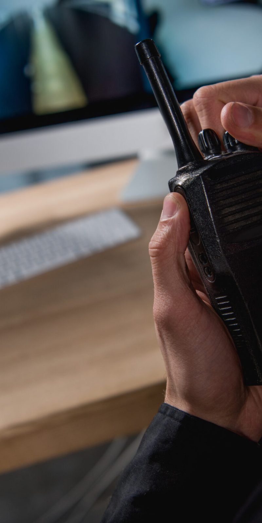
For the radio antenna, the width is 1.1 centimeters.
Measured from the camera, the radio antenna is 42.6 centimeters away.
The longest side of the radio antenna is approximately 7.5 centimeters.
